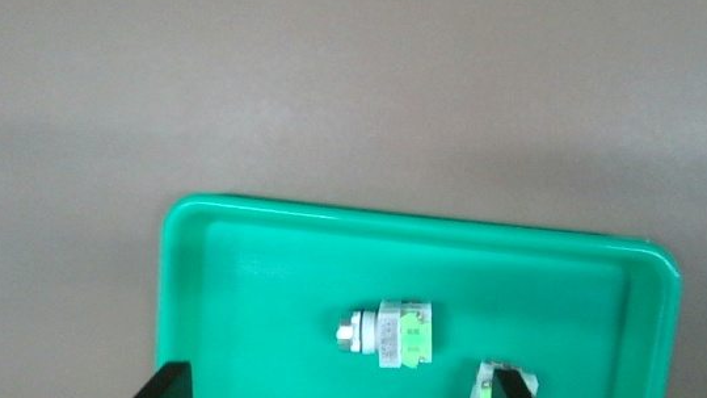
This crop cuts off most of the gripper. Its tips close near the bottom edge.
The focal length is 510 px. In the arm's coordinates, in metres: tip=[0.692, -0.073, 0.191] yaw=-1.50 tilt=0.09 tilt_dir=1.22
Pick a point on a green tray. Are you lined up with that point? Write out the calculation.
Green tray: pixel (278, 263)
Spot straight below the gripper: (383, 279)
Gap right in the image ≈ -0.073 m
Gap up in the image ≈ 0.012 m
Image right, in the arm's axes = (cos(yaw), sin(yaw)) = (cos(-1.50), sin(-1.50)) = (0.071, -0.997)
Image up, in the arm's axes = (-sin(yaw), cos(yaw)) = (0.997, 0.071)
Move = gap right × image right + gap up × image up = -0.073 × (0.071, -0.997) + 0.012 × (0.997, 0.071) = (0.007, 0.074) m
New position = tip + move = (0.692, -0.073) + (0.007, 0.074) = (0.699, 0.001) m
Distance to move = √(0.007² + 0.074²) = 0.074 m
Lined up (within 0.02 m)? 0.074 ≥ 0.02, so no
